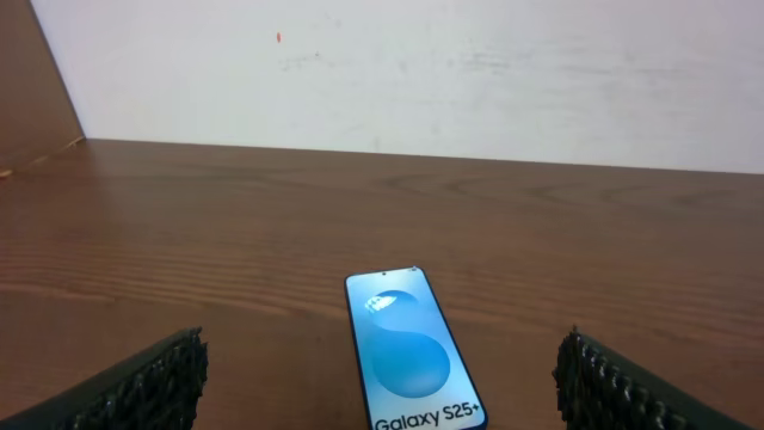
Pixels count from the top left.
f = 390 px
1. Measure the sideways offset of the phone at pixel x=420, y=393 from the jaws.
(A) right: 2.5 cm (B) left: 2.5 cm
A
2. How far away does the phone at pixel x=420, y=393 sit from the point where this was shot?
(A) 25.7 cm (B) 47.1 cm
A
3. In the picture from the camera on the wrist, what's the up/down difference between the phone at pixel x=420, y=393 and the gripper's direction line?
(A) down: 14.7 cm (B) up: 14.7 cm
A
